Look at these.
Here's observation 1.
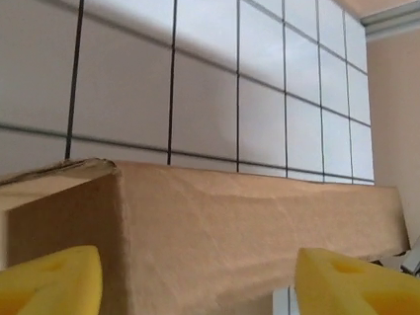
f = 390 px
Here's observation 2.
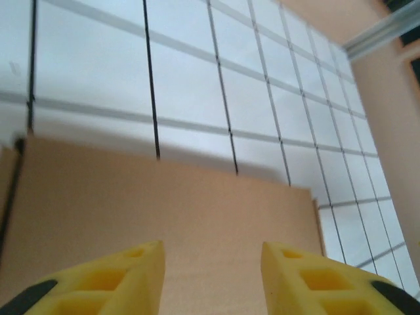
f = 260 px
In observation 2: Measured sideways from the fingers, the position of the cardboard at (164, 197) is 3.2 centimeters left.
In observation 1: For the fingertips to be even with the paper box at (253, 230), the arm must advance 4.7 centimeters.
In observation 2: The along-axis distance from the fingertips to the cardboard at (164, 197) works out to 7.7 centimeters.
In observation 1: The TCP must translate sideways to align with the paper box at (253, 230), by 2.2 centimeters right.
